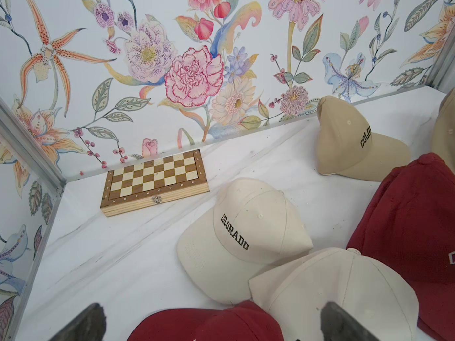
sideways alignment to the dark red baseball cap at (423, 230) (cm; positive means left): -27.7
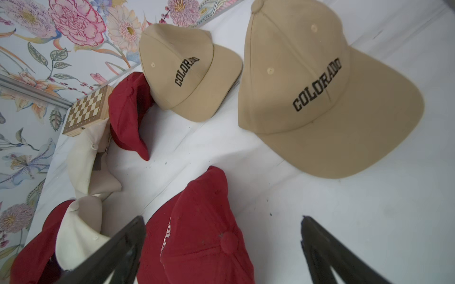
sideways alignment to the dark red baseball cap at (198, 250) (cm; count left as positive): +2.4
